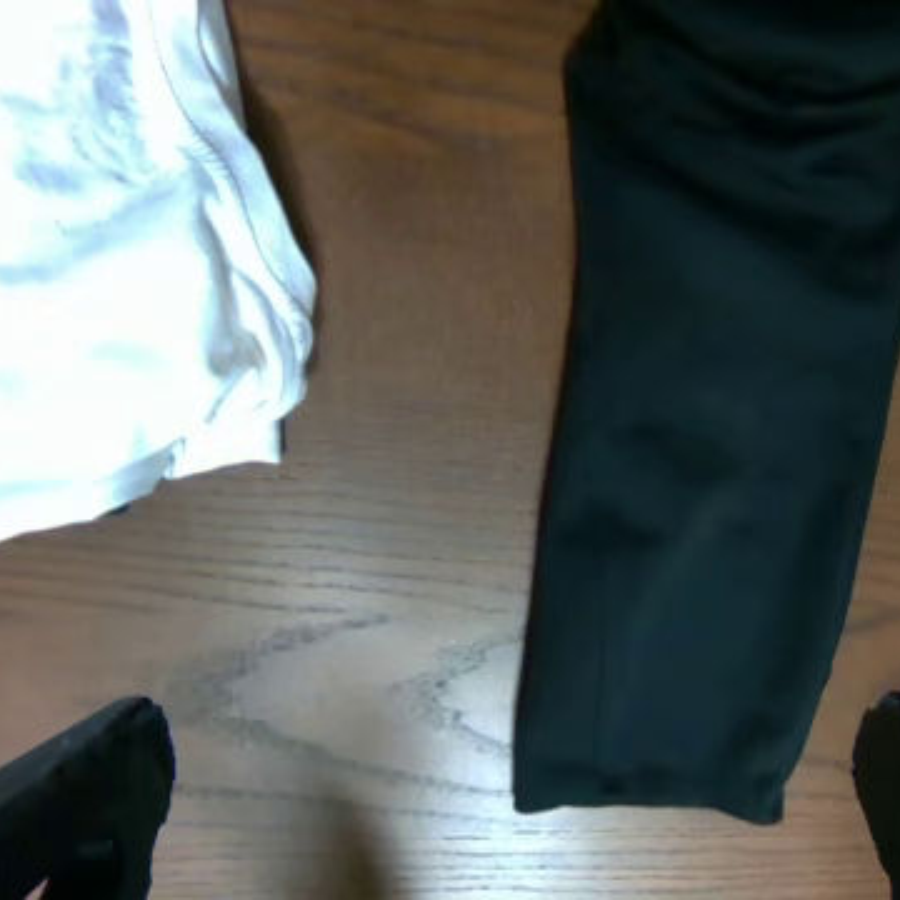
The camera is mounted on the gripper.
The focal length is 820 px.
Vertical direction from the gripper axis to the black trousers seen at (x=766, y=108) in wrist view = up
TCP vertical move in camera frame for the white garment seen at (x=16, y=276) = up
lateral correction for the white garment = left
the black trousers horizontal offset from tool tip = right by 3.7 in
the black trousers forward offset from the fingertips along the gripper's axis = 10.4 in
